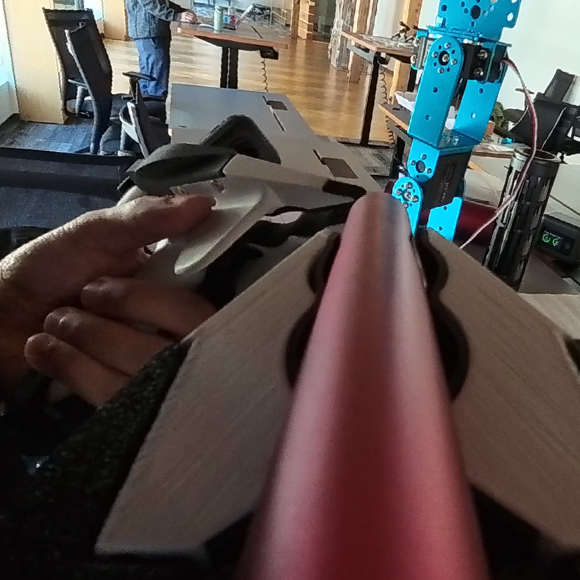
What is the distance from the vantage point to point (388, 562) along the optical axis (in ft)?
0.167

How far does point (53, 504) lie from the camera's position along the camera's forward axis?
7.4cm

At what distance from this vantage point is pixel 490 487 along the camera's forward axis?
0.213 feet

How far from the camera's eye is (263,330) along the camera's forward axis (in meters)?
0.099

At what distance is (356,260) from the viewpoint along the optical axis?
109 mm

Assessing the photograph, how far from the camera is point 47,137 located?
176.55 inches

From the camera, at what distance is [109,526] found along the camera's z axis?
0.230 ft
